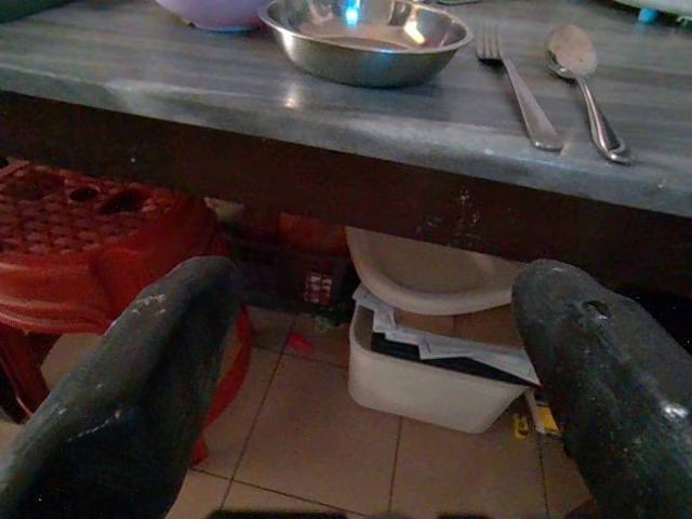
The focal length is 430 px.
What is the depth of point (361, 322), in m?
0.75
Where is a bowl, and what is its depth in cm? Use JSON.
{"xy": [359, 54], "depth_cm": 24.9}
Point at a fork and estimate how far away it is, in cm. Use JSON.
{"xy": [544, 135], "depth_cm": 24.5}
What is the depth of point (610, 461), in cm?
6.7
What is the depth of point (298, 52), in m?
0.27
